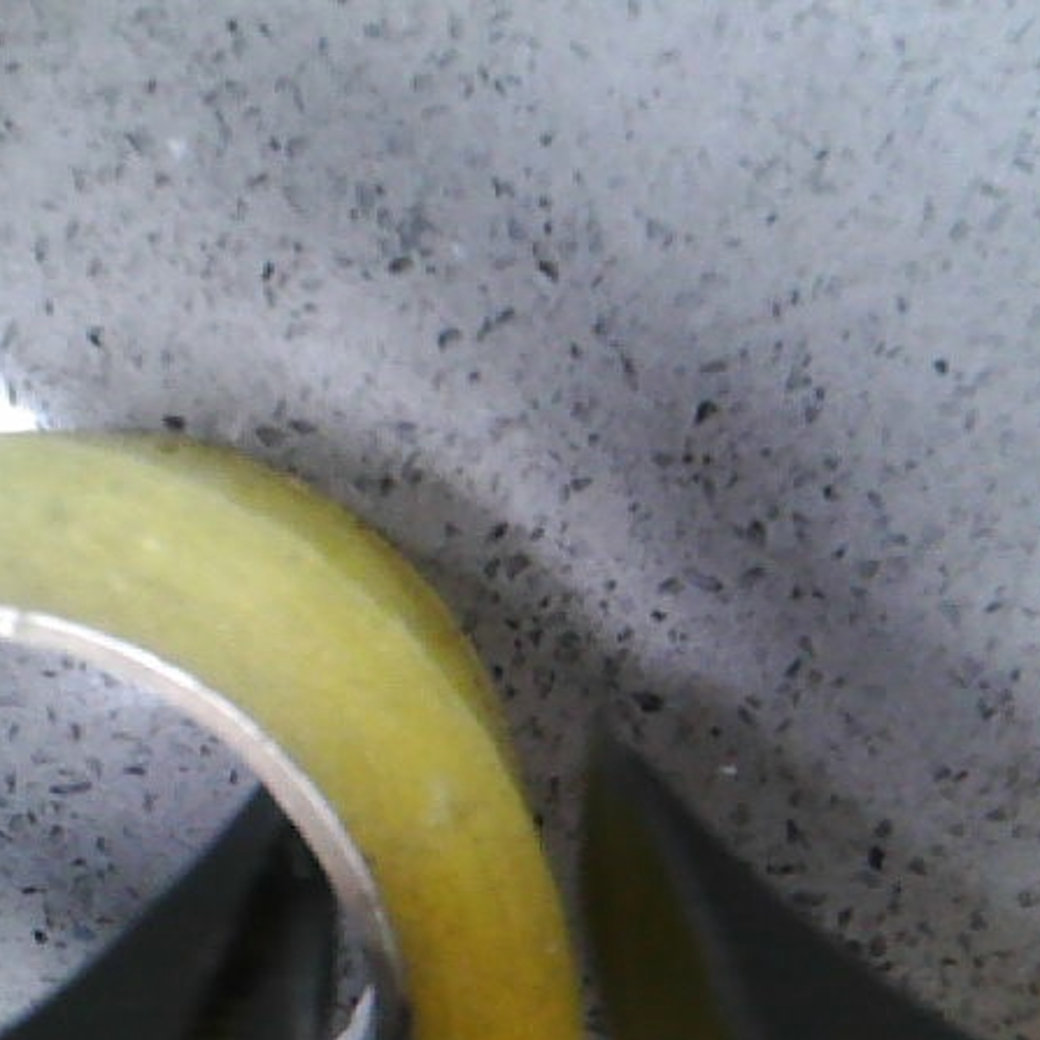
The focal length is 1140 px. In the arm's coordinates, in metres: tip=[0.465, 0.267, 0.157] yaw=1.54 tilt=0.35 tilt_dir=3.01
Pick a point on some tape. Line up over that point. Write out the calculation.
Tape: at (164, 559)
Where the gripper would land: (461, 845)
Offset right in the picture ≈ -0.025 m
Offset up in the picture ≈ 0.030 m
Picture right, in the arm's axes = (cos(yaw), sin(yaw)) = (cos(1.54), sin(1.54)) = (0.031, 1.000)
Picture up, in the arm's axes = (-sin(yaw), cos(yaw)) = (-1.000, 0.031)
Move = offset right · picture right + offset up · picture up = -0.025 · (0.031, 1.000) + 0.030 · (-1.000, 0.031) = (-0.031, -0.024) m
New position = tip + move = (0.465, 0.267) + (-0.031, -0.024) = (0.434, 0.243) m
Distance to move = √((-0.031)² + (-0.024)²) = 0.039 m
Lined up before moving (within 0.02 m)? 0.039 ≥ 0.02, so no
